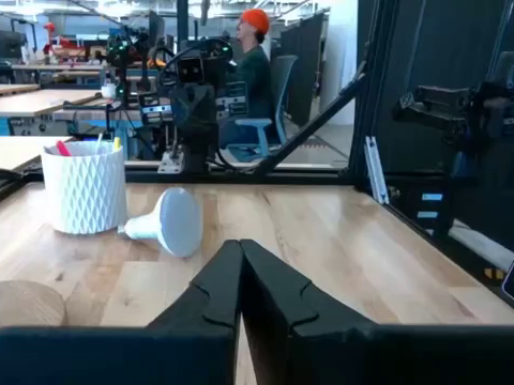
**If this photo were printed across a two-page spread, which page would the cup at (86, 174) be on, left or right?**
left

**To lose sight of the cup at (86, 174) as quickly as possible by panning, which way should the camera go, left or right?**
right

